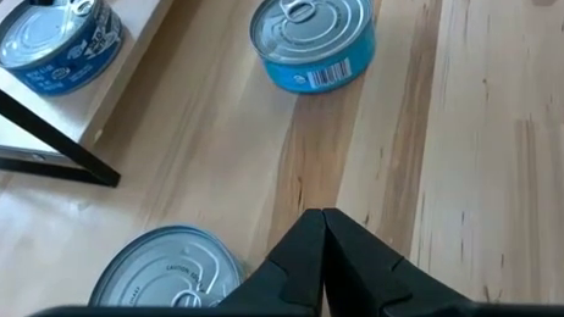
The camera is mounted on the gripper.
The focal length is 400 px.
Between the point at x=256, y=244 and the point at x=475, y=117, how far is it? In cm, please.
~14.7 cm
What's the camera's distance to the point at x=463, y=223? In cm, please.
~20.1 cm
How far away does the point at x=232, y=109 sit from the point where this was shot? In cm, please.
~28.8 cm
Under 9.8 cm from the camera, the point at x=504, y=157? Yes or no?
no
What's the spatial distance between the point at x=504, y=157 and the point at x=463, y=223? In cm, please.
~4.5 cm
